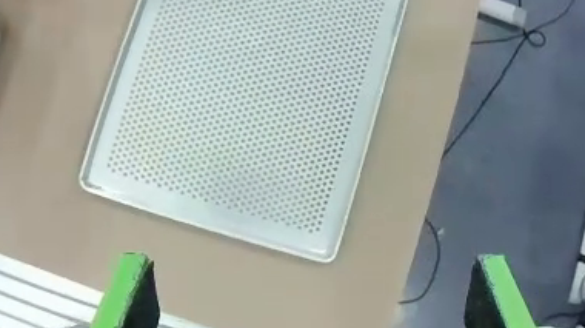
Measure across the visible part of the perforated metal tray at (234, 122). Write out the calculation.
Actual size ≈ 30.8 cm
Edge pixels: (130, 28), (378, 106)
Size in pixels = √((378 - 130)² + (106 - 28)²) = 260 px
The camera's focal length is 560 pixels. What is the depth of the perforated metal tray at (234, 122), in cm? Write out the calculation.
Depth = focal length × actual size / size in pixels = 560 × 30.8 / 260 = 66.3 cm
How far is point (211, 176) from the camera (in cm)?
62.5
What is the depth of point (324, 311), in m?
0.629
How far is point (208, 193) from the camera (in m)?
0.623
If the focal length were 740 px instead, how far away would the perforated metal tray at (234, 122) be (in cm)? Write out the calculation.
Depth = focal length × actual size / size in pixels = 740 × 30.8 / 260 = 87.7 cm
